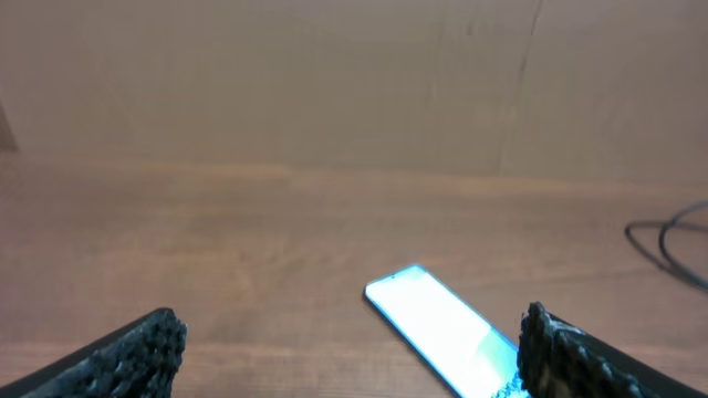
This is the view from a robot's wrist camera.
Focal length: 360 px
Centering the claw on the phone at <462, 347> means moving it 4 inches right and 7 inches down.
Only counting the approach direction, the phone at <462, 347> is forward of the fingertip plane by 6 inches.
